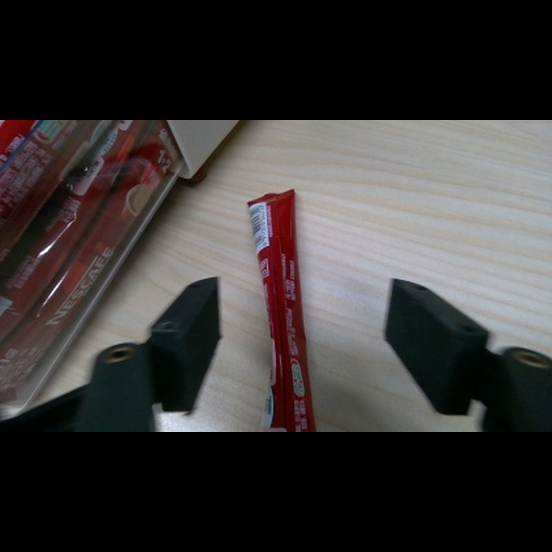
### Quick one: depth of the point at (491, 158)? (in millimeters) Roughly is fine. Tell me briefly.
About 162 mm from the camera.

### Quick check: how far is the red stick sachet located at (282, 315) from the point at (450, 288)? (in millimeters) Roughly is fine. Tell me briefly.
80 mm

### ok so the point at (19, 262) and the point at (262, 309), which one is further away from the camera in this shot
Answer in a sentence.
The farther one is the point at (262, 309).

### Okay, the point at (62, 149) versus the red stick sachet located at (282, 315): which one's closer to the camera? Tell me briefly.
The point at (62, 149), I think.

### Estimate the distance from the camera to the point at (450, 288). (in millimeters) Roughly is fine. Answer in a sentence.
That's 131 mm.

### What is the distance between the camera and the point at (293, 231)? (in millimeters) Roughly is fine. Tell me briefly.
About 146 mm.

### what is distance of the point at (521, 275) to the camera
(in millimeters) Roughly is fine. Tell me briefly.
About 131 mm.

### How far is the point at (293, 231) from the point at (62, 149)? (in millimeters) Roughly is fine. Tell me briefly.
Best guess: 97 mm.

